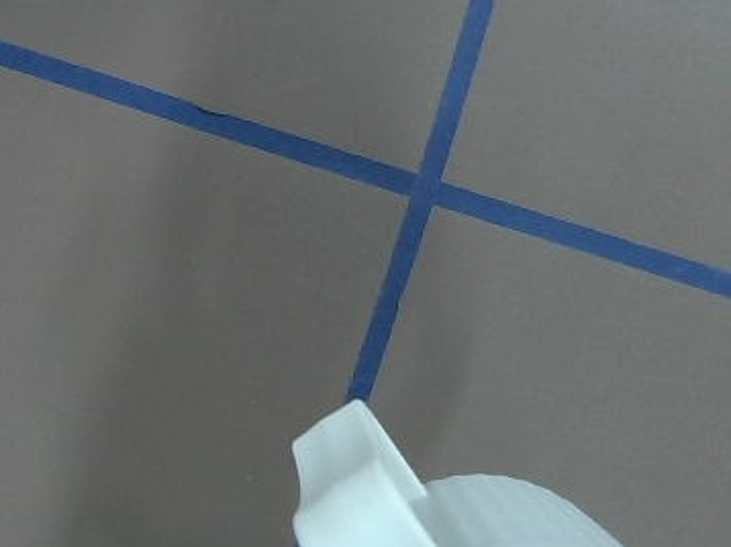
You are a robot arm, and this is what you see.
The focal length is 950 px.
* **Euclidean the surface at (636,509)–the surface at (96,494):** 22.7 centimetres.
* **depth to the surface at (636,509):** 40.0 centimetres.
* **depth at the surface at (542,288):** 39.8 centimetres.
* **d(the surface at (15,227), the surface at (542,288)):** 22.3 centimetres.
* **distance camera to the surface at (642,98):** 39.8 centimetres.
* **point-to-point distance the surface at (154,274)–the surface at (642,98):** 21.4 centimetres.
